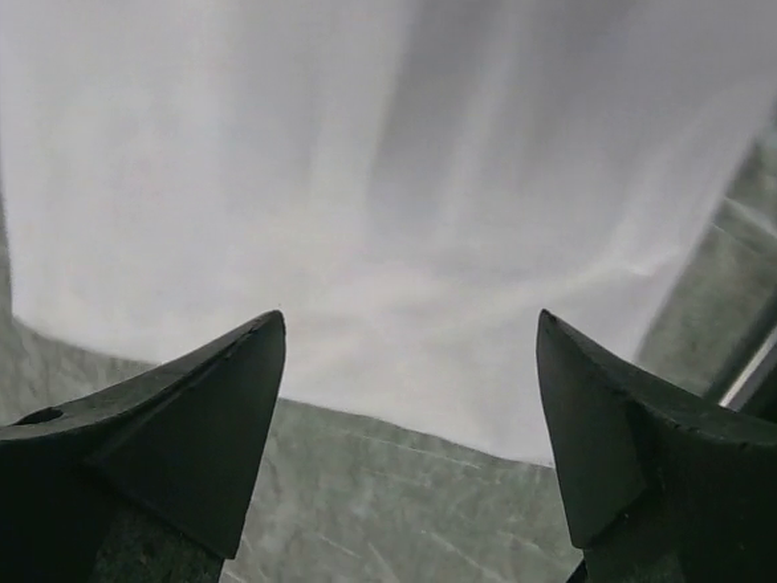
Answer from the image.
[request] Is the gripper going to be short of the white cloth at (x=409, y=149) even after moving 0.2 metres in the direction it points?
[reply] no
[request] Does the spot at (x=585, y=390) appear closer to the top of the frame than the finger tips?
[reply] no
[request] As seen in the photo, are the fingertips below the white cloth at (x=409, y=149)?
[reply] yes
